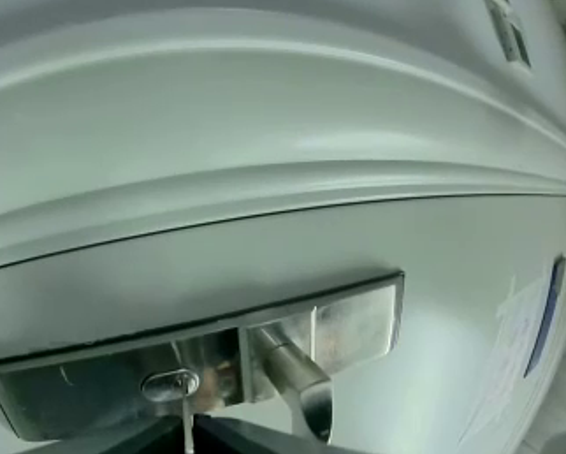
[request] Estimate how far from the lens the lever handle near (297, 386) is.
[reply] 13.7 cm
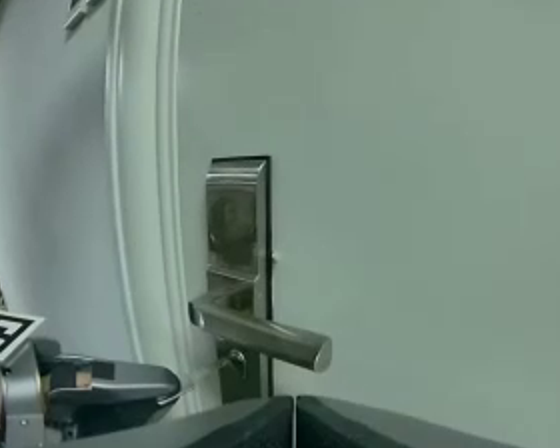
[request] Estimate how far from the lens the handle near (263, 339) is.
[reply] 18.7 cm
